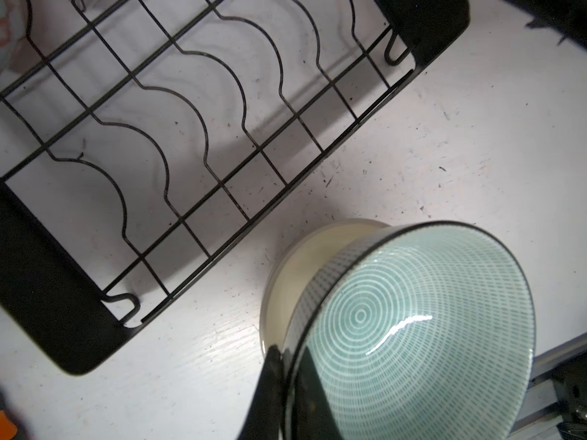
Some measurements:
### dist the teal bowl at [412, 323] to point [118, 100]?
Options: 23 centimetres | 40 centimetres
23 centimetres

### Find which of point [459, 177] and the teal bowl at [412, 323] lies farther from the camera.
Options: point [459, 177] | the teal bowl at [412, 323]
point [459, 177]

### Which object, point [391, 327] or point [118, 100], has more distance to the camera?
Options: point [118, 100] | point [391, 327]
point [118, 100]

